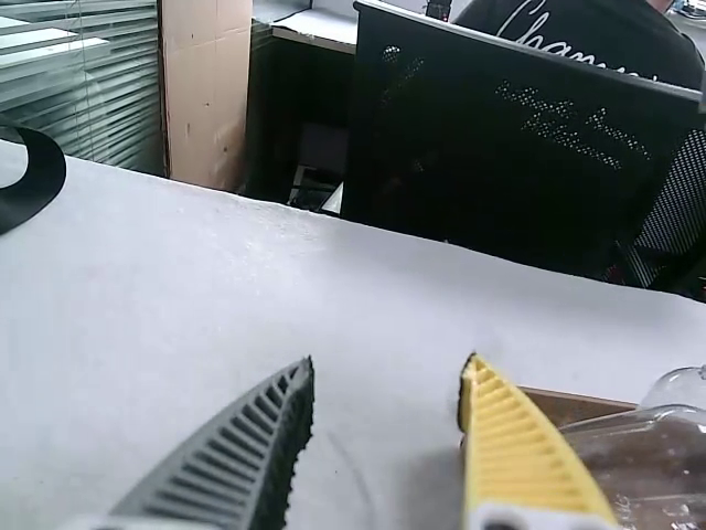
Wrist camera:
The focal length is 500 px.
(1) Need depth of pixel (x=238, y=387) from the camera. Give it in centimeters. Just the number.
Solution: 28.5
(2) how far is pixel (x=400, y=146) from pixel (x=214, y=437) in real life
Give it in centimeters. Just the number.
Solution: 53.9
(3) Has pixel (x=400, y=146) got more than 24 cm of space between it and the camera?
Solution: yes
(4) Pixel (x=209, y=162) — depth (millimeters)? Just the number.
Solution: 1238
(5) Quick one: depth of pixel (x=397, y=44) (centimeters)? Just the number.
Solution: 53.5
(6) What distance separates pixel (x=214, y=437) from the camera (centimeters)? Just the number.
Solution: 9.2
